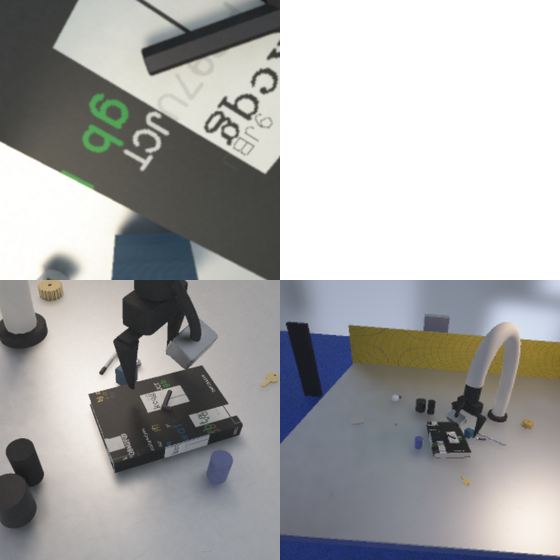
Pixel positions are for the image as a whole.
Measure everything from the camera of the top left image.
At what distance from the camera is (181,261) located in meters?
0.13

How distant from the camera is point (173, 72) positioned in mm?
93

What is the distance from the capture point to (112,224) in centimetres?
14.1

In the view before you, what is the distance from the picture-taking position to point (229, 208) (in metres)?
0.11

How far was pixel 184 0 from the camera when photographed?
0.09 m
